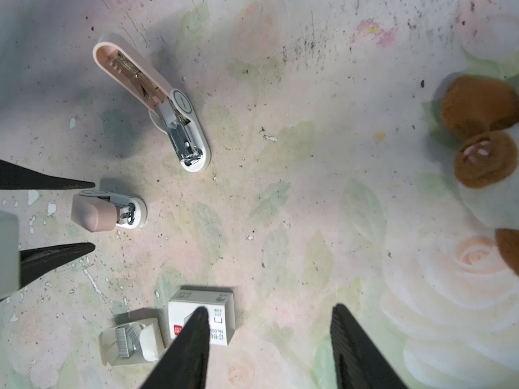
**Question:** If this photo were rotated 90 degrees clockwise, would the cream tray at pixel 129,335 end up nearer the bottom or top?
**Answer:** Top

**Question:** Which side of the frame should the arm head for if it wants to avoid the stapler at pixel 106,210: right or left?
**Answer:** Right

